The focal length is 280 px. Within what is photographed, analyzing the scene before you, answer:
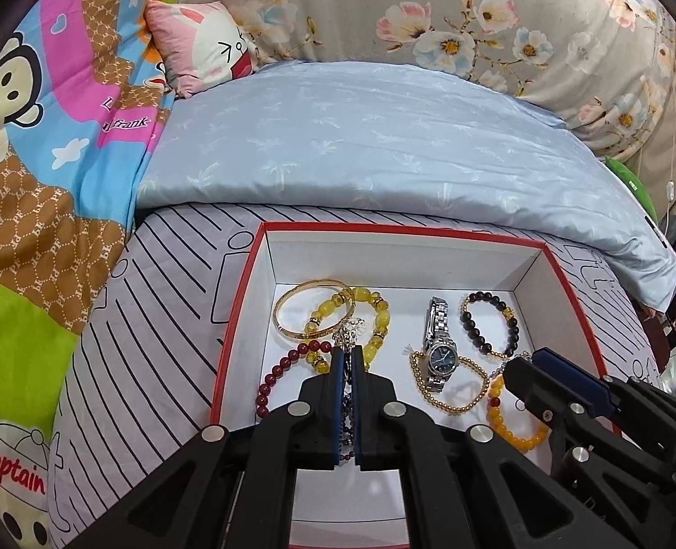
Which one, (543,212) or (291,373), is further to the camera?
(543,212)

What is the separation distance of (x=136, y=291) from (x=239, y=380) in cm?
16.3

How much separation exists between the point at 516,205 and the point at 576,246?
0.138 metres

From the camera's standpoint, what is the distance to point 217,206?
291mm

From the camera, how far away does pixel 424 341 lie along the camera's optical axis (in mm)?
196

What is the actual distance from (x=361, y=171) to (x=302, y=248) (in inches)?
5.46

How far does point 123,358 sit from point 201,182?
19.8cm

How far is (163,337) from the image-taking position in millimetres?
187

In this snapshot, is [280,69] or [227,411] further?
[280,69]

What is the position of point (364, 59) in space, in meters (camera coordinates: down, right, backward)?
(-0.759, 0.087, -0.763)

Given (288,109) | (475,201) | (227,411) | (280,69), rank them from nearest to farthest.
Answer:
(227,411)
(475,201)
(288,109)
(280,69)

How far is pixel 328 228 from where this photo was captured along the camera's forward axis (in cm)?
18.6

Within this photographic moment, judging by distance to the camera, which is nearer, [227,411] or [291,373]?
[227,411]

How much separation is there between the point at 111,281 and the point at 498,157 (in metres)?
0.555

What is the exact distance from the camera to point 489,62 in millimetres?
680

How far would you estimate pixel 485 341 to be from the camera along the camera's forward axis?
196 millimetres

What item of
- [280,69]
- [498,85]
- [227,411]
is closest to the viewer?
[227,411]

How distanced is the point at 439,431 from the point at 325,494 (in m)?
0.112

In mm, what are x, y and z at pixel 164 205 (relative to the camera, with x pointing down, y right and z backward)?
(-86, -214, -288)

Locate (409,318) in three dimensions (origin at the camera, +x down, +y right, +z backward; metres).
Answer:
(0.034, 0.056, -0.211)

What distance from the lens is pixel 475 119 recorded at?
1.672 ft

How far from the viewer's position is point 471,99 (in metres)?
0.650

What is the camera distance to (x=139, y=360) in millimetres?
171
